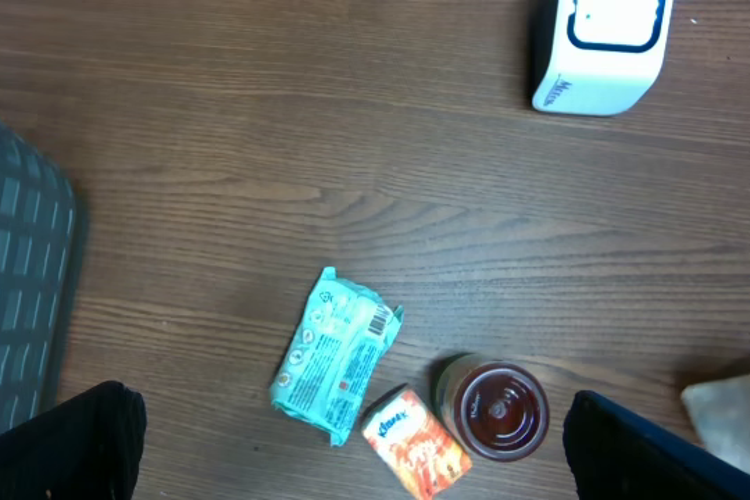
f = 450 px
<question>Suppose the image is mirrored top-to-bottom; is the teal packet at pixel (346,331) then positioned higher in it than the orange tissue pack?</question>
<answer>No.</answer>
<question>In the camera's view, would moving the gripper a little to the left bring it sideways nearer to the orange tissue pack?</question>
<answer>No.</answer>
